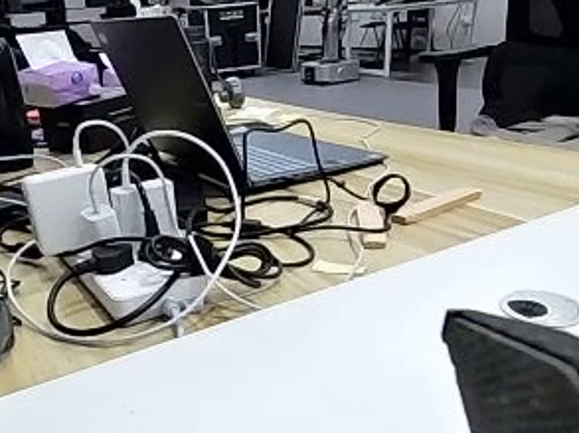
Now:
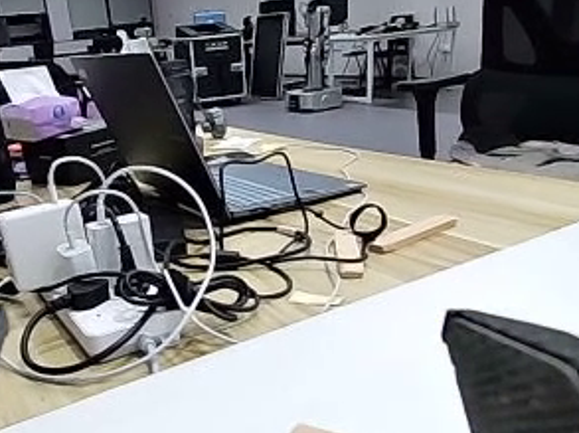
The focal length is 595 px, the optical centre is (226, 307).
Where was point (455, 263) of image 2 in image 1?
[479, 235]
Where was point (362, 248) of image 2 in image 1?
[385, 218]
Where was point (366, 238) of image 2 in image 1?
[388, 209]
